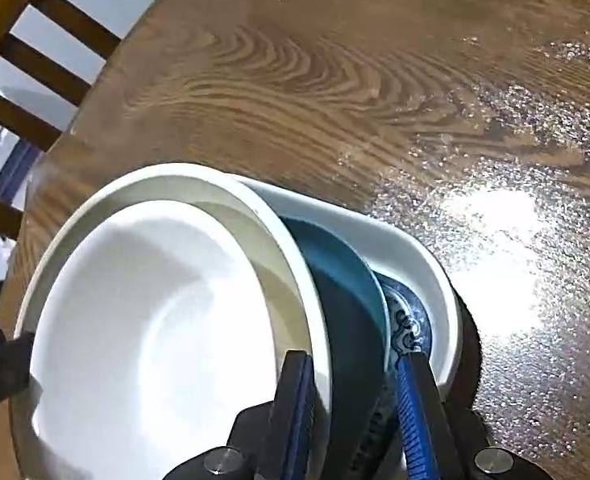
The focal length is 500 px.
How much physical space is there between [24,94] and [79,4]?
34.9 cm

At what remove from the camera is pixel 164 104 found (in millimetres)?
286

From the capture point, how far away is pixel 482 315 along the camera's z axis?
160mm

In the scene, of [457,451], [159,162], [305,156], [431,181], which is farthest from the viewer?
[159,162]

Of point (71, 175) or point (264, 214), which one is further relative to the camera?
point (71, 175)

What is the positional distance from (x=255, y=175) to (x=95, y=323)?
0.10 m

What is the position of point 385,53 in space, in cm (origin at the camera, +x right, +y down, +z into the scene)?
(4.1, -8.7, 21.9)

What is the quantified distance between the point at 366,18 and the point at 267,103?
0.219 feet

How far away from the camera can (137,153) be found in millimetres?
281

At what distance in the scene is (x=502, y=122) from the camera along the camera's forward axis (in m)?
0.18

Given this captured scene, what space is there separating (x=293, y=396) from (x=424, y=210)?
0.11 metres

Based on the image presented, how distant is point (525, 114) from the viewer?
17.6 centimetres

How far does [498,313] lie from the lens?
6.19 inches

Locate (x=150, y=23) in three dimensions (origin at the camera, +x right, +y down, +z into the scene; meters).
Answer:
(-0.111, -0.159, 0.335)

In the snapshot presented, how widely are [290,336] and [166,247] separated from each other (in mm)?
62

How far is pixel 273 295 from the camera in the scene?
13.0 centimetres

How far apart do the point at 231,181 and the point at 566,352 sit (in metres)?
0.12

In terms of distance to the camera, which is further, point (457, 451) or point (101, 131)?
point (101, 131)

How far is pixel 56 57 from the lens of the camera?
4.811 feet

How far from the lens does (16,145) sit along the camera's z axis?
4.228 feet

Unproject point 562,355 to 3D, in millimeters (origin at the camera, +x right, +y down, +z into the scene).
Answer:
(86, 38, 142)

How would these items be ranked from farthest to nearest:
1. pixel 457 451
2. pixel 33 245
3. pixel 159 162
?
pixel 33 245 → pixel 159 162 → pixel 457 451

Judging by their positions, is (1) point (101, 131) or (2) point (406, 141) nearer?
(2) point (406, 141)
